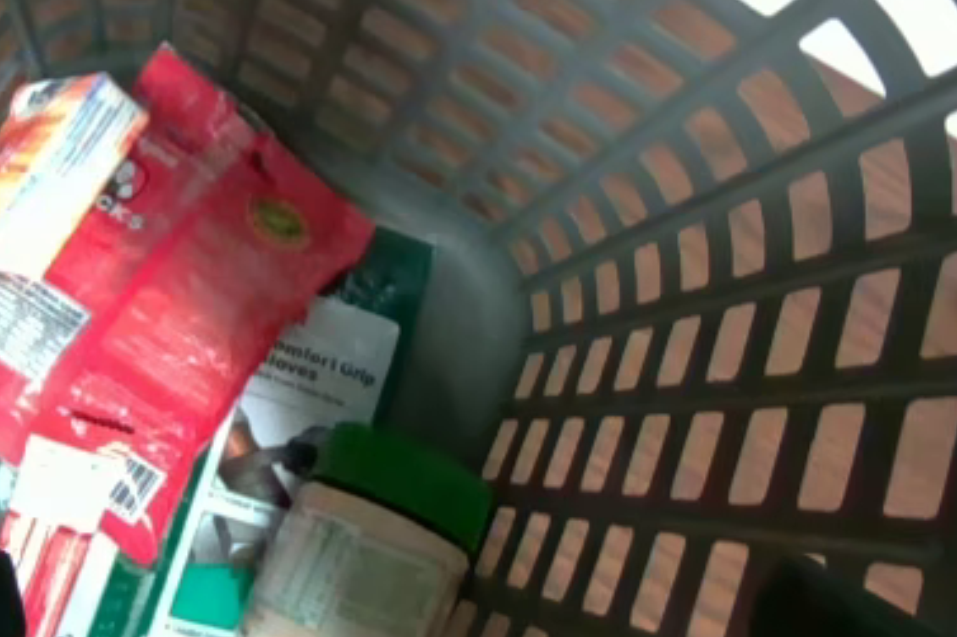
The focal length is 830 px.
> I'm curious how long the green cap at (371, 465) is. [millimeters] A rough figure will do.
62 mm
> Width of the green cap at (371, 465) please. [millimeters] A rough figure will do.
23 mm
